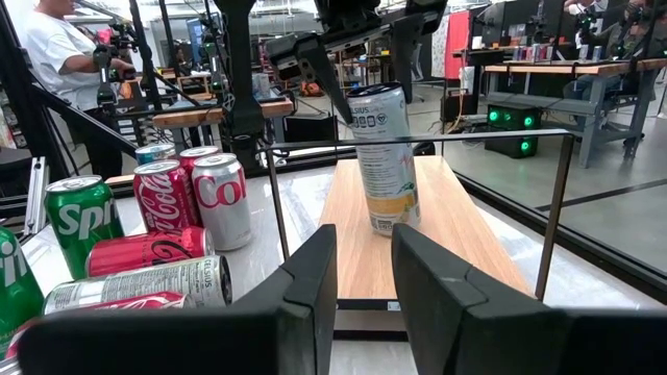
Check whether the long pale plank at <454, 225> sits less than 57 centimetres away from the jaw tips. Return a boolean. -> true
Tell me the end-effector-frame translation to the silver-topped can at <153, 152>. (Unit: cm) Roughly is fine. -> 25 to the left, then 6 down, then 35 forward
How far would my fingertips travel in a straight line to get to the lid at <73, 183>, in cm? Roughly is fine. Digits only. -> 43
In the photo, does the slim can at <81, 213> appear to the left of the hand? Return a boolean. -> true
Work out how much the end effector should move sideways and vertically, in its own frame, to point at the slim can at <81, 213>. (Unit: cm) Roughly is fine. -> 29 to the left, then 10 down
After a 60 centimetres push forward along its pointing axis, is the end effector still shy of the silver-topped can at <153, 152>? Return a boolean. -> false
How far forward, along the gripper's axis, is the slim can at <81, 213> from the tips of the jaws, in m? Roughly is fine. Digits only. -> 0.25
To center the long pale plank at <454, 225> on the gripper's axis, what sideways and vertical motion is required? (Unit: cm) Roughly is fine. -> 12 to the right, then 11 down
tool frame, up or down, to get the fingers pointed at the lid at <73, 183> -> down
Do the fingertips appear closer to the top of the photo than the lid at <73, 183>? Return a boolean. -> false
